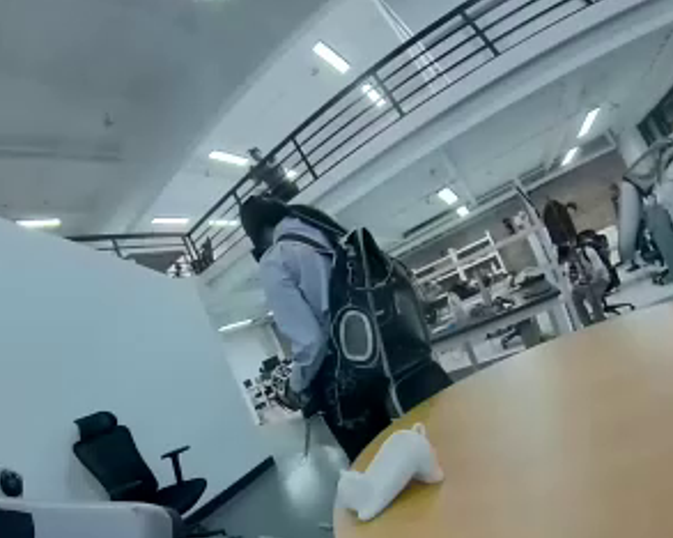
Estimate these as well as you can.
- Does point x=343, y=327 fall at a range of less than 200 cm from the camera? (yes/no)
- yes
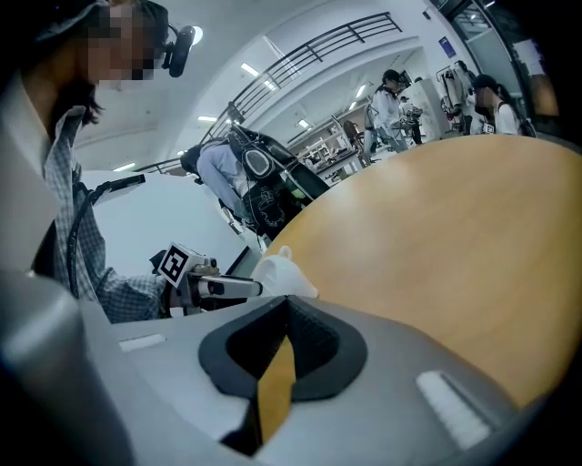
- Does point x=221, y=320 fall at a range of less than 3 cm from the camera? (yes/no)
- no
